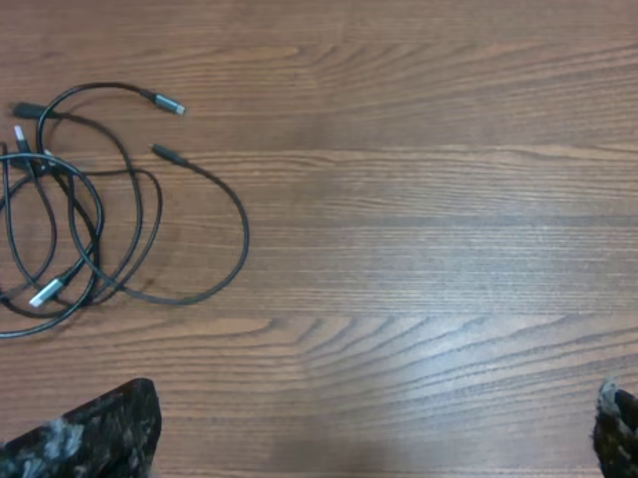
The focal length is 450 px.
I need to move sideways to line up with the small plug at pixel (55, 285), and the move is 28.6 cm left.
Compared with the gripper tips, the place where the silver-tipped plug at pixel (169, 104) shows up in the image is higher.
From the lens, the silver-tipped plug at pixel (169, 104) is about 43.9 cm away.
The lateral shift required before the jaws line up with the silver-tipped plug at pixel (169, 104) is 21.2 cm left.
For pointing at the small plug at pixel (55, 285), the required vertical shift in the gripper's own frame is down.
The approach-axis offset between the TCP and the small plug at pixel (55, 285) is 26.3 cm.
